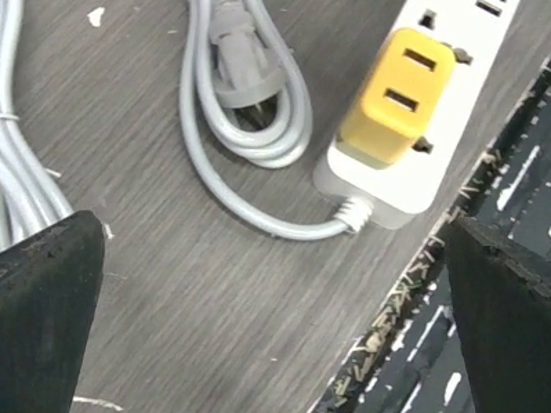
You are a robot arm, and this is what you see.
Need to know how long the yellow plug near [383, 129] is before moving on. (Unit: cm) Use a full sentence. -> The maximum extent of the yellow plug near [383, 129] is roughly 5.3 cm.
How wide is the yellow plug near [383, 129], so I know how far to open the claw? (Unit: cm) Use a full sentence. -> The width across the yellow plug near [383, 129] works out to 2.6 cm.
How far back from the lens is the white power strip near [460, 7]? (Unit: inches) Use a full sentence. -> In this image, the depth of the white power strip near [460, 7] is roughly 11.1 in.
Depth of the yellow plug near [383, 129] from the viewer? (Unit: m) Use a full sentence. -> The camera sees the yellow plug near [383, 129] at a depth of 0.213 m.
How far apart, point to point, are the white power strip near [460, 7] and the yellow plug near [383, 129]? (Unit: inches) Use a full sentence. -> The vector from the white power strip near [460, 7] to the yellow plug near [383, 129] has a length of 4.1 in.
